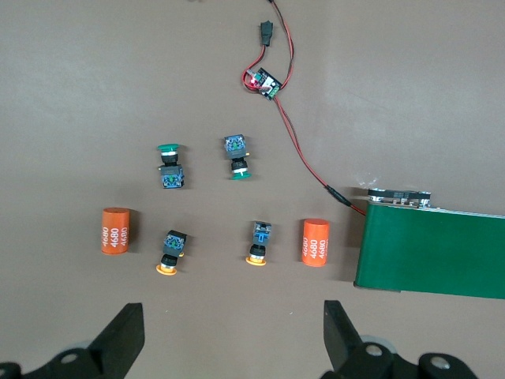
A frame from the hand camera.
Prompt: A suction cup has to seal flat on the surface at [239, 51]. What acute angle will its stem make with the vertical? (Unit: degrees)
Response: ~0°

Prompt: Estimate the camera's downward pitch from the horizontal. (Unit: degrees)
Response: ~81°

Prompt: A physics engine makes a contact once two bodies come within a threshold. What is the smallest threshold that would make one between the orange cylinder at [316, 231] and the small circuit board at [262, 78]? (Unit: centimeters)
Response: ~22.4 centimeters

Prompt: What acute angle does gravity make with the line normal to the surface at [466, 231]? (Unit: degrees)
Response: ~1°

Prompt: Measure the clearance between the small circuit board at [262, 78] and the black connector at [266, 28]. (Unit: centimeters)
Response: ~3.7 centimeters

